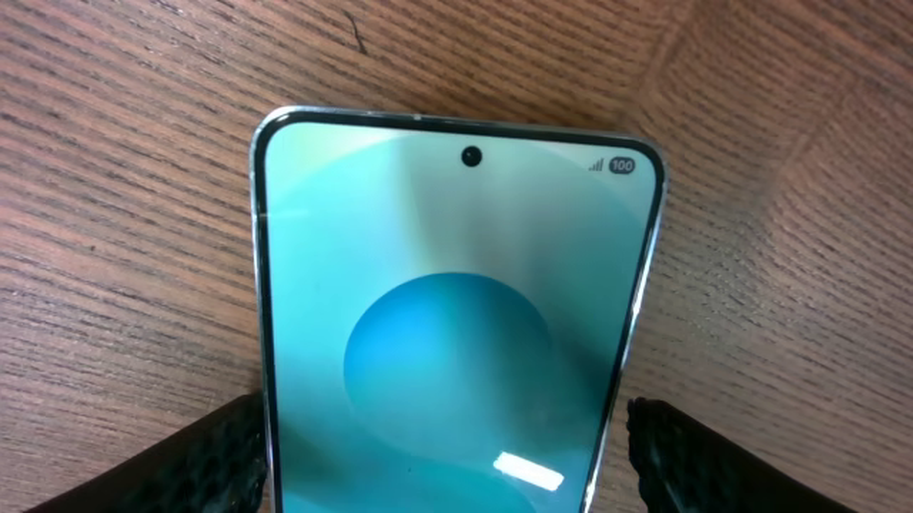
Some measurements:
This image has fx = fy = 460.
* **in-hand camera vertical offset from the tool axis to the phone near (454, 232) (inches):** 1.7 up
